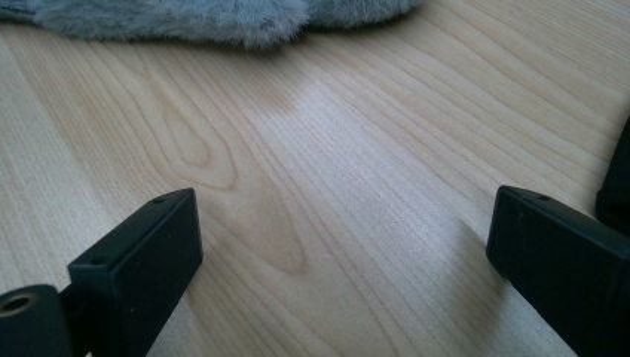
range offset the spot at pixel <442, 45> behind the spot at pixel <447, 226> - 0.04 meters
the spot at pixel <462, 235> depth value - 0.10 meters
camera depth of the spot at pixel <395, 75> - 0.13 meters
